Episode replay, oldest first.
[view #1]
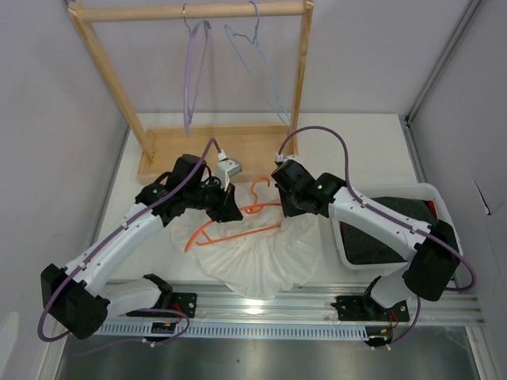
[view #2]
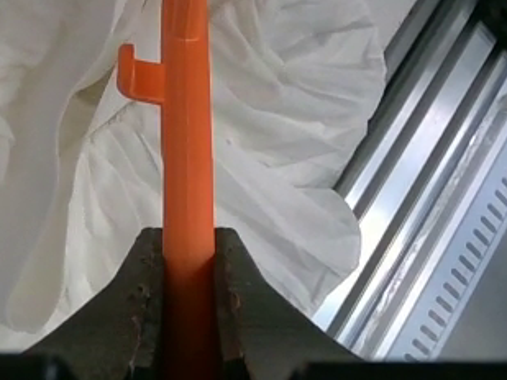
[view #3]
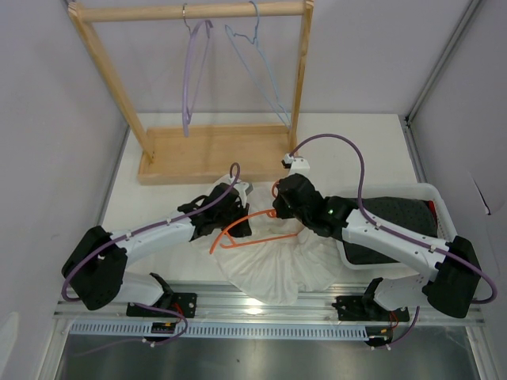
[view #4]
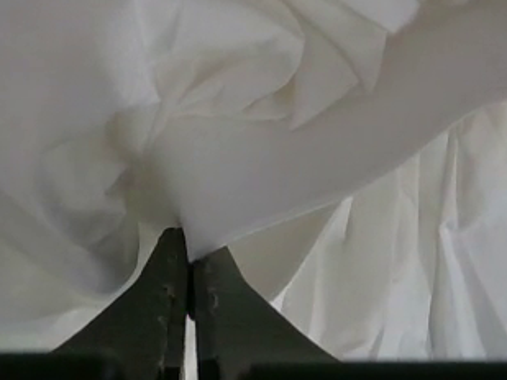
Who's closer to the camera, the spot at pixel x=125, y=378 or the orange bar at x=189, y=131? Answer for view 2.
the spot at pixel x=125, y=378
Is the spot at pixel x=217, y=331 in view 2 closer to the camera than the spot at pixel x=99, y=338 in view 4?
no
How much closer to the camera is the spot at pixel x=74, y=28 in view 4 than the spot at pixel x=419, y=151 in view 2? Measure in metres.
0.293 meters
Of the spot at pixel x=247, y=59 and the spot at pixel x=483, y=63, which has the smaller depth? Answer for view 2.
the spot at pixel x=247, y=59
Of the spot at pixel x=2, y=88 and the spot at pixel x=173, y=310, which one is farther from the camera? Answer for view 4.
the spot at pixel x=2, y=88
